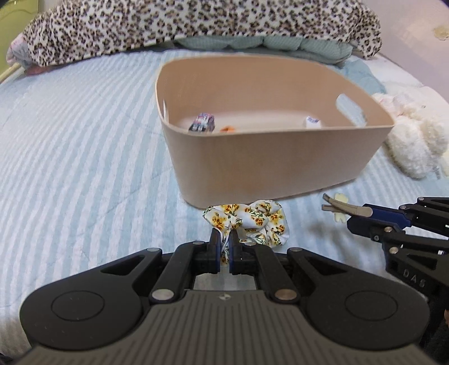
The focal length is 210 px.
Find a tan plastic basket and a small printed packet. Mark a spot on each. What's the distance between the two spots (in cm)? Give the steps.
Tan plastic basket: at (269, 166), depth ≈ 18.6 cm
Small printed packet: at (202, 122), depth ≈ 30.9 cm
Offset in the image plane ≈ 10.7 cm
Depth offset = 30.9 - 18.6 = 12.3 cm
Total distance = sqrt(offset in the image plane^2 + depth offset^2) = sqrt(10.7^2 + 12.3^2) = 16.3 cm
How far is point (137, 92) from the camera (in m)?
0.38
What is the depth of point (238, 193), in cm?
21.5
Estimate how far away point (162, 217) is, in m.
0.22
